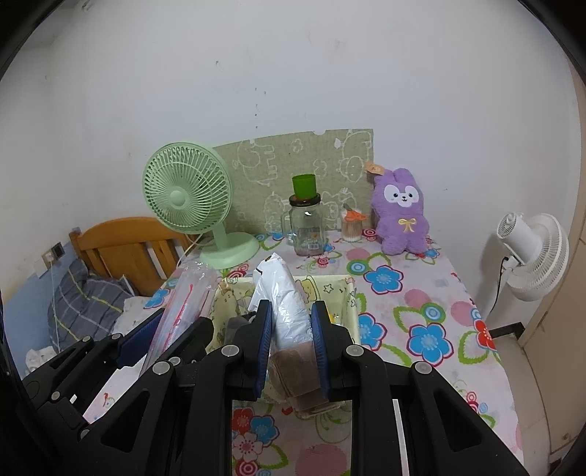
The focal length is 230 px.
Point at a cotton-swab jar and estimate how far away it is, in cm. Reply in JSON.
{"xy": [352, 223], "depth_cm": 54.5}
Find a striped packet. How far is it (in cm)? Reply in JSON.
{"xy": [185, 304], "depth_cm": 13.1}
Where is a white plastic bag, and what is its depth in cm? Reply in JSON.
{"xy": [284, 300], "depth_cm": 12.2}
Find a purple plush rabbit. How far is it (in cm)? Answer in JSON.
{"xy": [400, 215], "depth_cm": 47.0}
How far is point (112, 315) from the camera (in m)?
0.683
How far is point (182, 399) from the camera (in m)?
0.063
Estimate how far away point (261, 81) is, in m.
0.461
